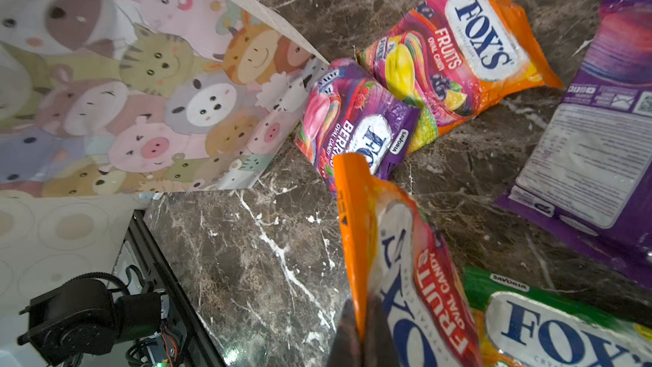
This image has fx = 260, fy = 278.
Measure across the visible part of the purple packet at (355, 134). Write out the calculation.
Real size ≈ 11.2 cm
Opposite edges: (309, 100), (396, 165)
Size in the image = √((396 - 309)² + (165 - 100)²) = 109 px
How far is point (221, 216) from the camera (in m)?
0.428
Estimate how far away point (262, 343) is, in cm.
31.9
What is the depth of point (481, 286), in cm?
18.3
